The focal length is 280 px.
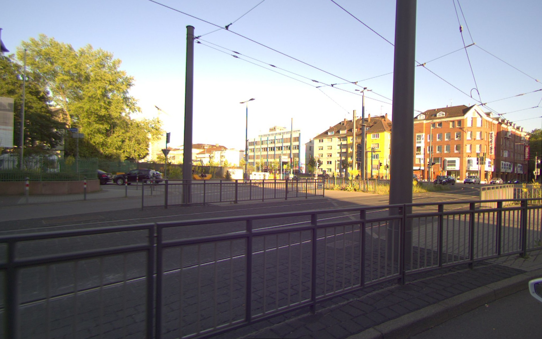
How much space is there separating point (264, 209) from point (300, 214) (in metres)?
1.55

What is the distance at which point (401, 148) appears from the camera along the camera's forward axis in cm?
435

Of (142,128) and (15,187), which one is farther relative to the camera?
(142,128)

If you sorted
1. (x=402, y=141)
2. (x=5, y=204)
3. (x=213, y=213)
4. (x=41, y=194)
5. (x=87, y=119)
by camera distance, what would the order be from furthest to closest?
(x=87, y=119) → (x=41, y=194) → (x=5, y=204) → (x=213, y=213) → (x=402, y=141)

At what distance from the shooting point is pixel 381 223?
7297 millimetres

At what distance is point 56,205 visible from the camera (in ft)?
33.0

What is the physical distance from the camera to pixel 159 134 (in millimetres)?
57034

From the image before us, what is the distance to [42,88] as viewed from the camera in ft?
143

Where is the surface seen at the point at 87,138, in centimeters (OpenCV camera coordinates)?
(-3219, -554, 4811)

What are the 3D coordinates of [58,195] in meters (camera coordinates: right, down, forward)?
(-9.73, 1.05, 12.62)

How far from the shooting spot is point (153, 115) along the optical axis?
54831 millimetres

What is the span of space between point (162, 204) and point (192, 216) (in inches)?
80.5

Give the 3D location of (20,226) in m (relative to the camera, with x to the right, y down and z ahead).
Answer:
(-5.62, 1.18, 6.18)

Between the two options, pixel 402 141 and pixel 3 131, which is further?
pixel 3 131

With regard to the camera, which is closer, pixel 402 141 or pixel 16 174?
pixel 402 141

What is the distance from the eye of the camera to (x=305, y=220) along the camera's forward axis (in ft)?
24.8

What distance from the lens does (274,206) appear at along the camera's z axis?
1028cm

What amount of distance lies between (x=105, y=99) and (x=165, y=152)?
4094 centimetres

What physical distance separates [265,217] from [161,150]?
40.7 ft

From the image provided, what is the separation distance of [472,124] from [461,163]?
404 inches

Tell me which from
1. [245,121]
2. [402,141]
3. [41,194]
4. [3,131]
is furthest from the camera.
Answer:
[3,131]

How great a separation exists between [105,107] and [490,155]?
9537cm

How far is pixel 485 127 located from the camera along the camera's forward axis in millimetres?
75237
